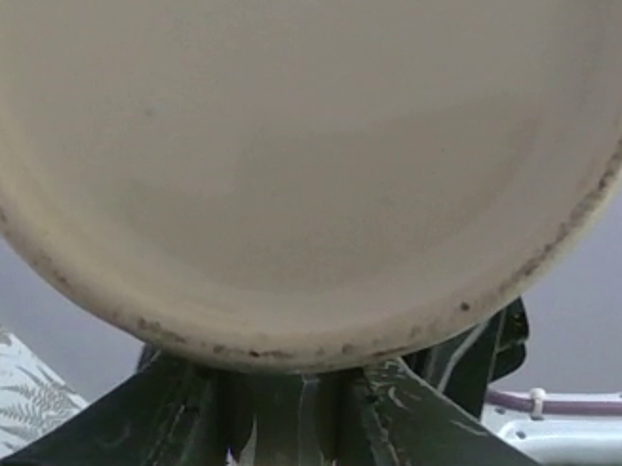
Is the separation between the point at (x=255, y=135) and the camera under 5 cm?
no
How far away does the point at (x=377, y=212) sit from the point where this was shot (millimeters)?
78 mm
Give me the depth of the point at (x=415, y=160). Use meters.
0.077 m
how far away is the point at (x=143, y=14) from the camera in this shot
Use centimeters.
7.6 cm
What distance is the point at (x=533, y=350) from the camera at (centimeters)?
85.7 cm
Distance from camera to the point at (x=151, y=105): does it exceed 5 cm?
yes
